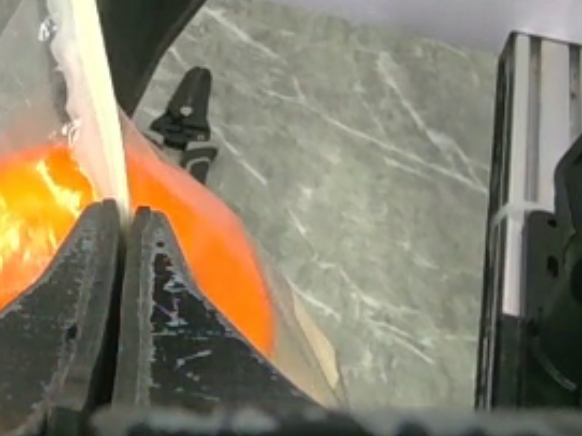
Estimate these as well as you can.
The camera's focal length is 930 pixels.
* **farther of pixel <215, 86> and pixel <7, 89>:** Pixel <215, 86>
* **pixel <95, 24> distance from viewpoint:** 16.6 centimeters
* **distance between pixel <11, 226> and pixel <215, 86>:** 49.3 centimeters
